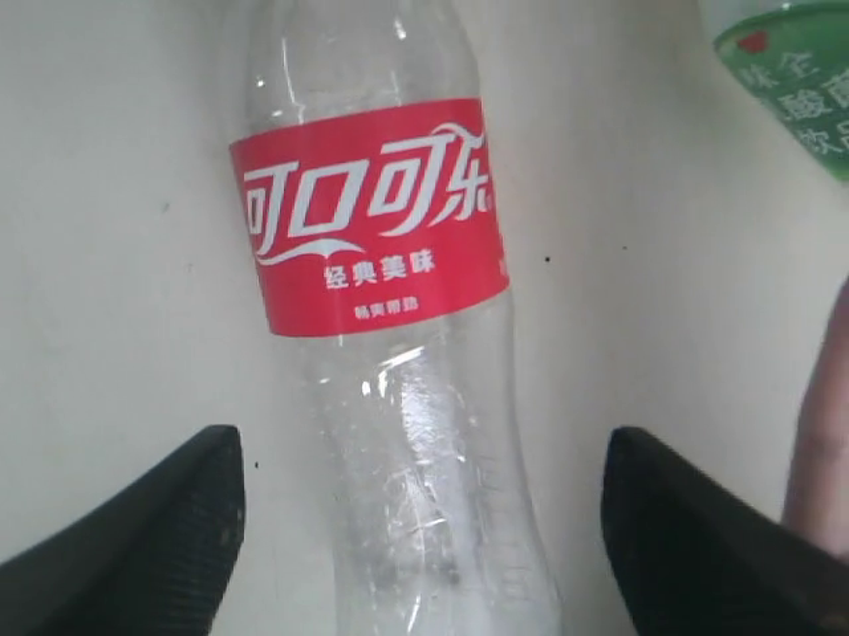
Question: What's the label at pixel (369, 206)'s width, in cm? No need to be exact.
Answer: 6cm.

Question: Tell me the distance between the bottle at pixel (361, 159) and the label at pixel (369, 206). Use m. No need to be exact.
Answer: 0.01m.

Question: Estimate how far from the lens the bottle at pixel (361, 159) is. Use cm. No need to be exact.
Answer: 14cm.

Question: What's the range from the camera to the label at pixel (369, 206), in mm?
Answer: 137mm.

